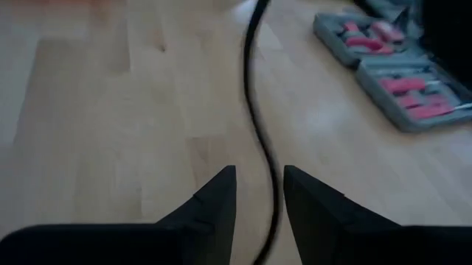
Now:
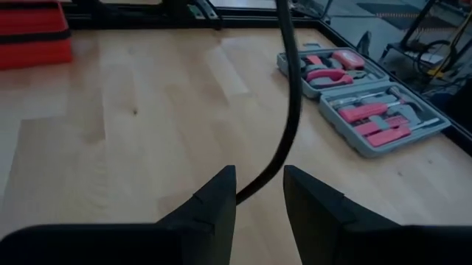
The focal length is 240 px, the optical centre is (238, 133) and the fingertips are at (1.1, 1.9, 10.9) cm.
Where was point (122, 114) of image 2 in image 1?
[149, 49]
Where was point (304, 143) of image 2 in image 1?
[338, 108]
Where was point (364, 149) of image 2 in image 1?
[403, 121]
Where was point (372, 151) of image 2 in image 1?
[412, 124]
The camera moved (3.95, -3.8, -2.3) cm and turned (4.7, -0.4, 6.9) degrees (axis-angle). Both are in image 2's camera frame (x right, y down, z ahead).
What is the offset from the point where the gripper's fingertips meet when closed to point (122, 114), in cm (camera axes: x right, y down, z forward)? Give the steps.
In image 1: (149, 49)
Lens distortion: small
With the camera's turn undone = (149, 49) rotated by (-4.7, 0.4, -6.9) degrees = (145, 81)
Disparity in y = 81 - 114 = -33 px
Pixels from centre = 81 - 133 = -52 px
Depth = (focal length * move down - pixels from centre * move ahead) / disparity = (240 * (-3.8) - (-52) * (-2.3)) / (-33) = (-912 - 119.6) / (-33) = -1031.6 / (-33) = 31.3 cm
Right of the camera = (x - centre x) * depth / focal length = (122 - 238) * 31.3 / 240 = -15.1 cm
Down from the camera = (y - centre y) * depth / focal length = (114 - 133) * 31.3 / 240 = -2.5 cm
From the fingertips = (right, down, depth) - fingertips = (-15.1, -2.5, 31.3) - (1.1, 1.9, 10.9) = (-16.2, -4.4, 20.4) cm
Between the fingers? no
